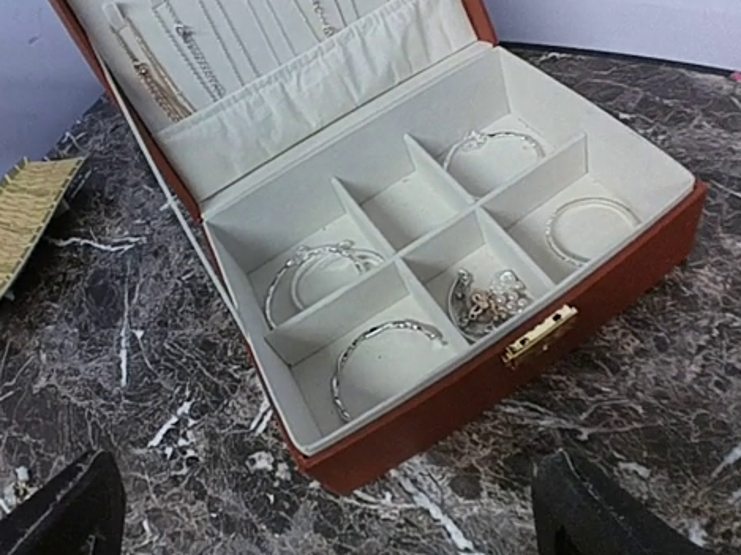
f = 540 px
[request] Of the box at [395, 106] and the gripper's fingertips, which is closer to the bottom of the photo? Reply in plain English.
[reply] The gripper's fingertips are closer to the bottom edge than the box at [395, 106].
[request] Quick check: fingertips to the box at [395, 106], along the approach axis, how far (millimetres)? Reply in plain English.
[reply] For the fingertips to be even with the box, the arm must advance 266 mm.
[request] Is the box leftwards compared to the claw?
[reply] no
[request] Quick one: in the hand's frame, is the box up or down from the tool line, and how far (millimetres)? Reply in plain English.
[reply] In the gripper frame, the vertical correction needed to align with the box is 3 mm up.
